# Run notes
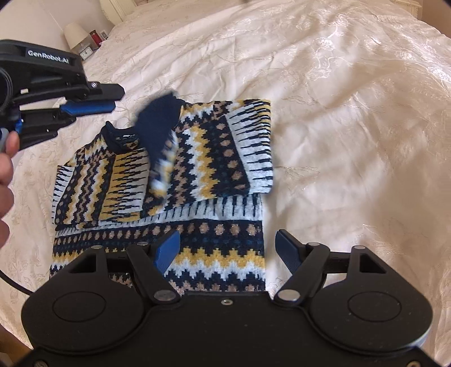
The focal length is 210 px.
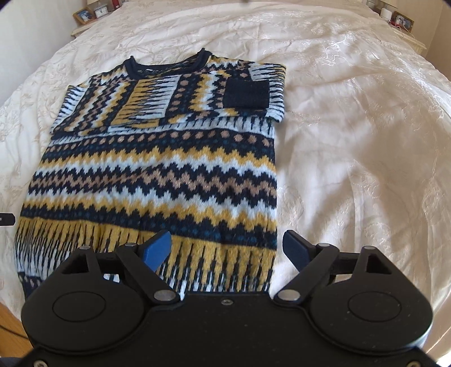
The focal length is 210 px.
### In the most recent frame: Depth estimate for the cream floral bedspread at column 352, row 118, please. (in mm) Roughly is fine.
259 mm or so.

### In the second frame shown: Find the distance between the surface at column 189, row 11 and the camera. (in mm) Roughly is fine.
The camera is 537 mm from the surface at column 189, row 11.

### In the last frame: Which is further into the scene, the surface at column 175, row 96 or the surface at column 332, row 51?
the surface at column 332, row 51

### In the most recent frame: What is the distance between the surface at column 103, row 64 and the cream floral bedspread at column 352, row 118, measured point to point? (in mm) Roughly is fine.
Somewhere around 526 mm.

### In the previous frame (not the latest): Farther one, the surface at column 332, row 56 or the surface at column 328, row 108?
the surface at column 332, row 56

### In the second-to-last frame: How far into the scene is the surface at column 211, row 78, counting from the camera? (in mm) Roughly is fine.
I'd say 352 mm.

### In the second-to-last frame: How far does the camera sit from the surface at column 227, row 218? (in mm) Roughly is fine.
The camera is 220 mm from the surface at column 227, row 218.

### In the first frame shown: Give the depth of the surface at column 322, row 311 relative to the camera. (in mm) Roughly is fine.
Estimated at 46 mm.

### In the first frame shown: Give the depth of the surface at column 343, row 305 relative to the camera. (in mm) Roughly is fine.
The depth is 47 mm.

